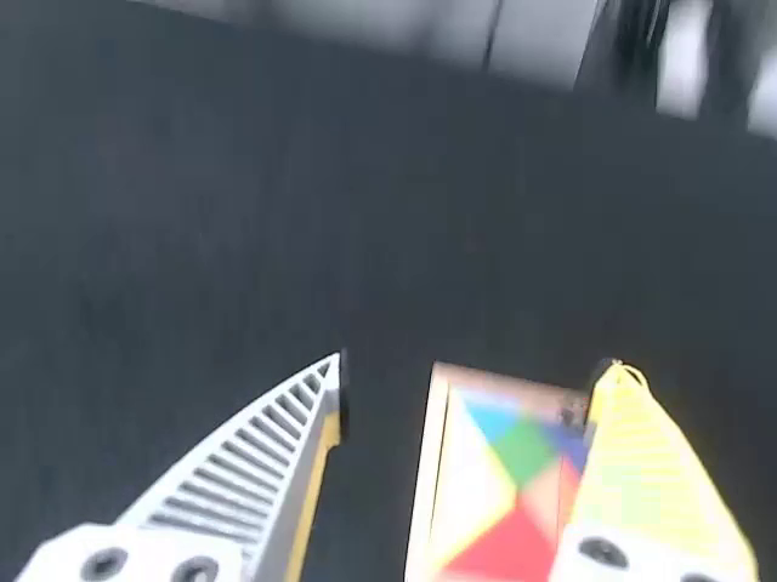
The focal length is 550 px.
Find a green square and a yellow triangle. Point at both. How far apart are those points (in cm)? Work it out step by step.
Green square: pixel (525, 451), depth: about 35.8 cm
Yellow triangle: pixel (476, 491), depth: about 34.7 cm
Offset across the image: about 4.0 cm
Depth offset = 35.8 - 34.7 = 1.1 cm
Distance = sqrt(offset across the image^2 + depth offset^2) = sqrt(4.0^2 + 1.1^2) = 4.1 cm
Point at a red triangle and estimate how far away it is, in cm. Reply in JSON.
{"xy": [511, 551], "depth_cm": 33.5}
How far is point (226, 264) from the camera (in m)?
0.384
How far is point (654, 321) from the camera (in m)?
0.401
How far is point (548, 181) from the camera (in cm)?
43.5
